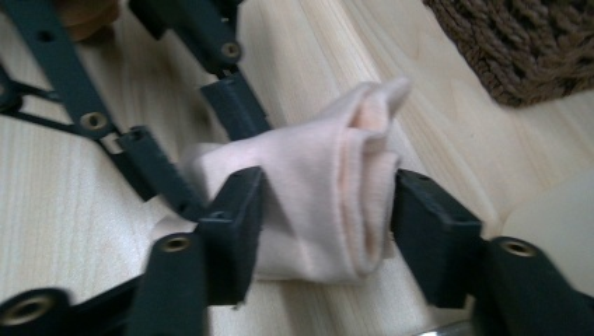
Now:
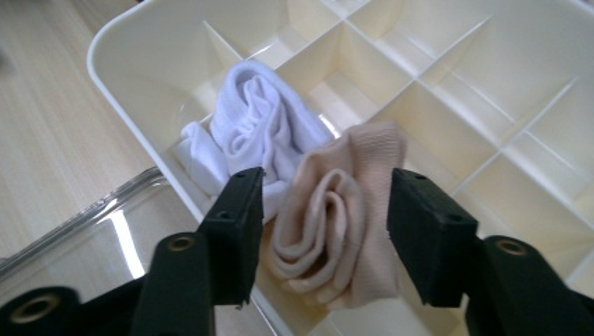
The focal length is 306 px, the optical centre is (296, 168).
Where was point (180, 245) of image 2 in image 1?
on the gripper
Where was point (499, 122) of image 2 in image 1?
out of view
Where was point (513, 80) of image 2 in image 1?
out of view
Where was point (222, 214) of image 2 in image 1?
on the gripper
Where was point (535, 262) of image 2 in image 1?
on the gripper
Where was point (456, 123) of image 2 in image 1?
out of view
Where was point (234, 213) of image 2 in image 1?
on the gripper
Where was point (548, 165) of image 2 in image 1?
out of view
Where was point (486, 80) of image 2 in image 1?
out of view
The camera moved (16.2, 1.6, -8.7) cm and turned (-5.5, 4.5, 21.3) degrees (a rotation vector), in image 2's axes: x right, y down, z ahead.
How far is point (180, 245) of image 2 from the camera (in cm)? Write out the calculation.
In image 1: it moves with the camera, so can't triangulate
Depth ≈ 6.5 cm
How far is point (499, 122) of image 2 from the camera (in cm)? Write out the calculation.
In image 1: out of view, so can't triangulate
Depth ≈ 19.9 cm
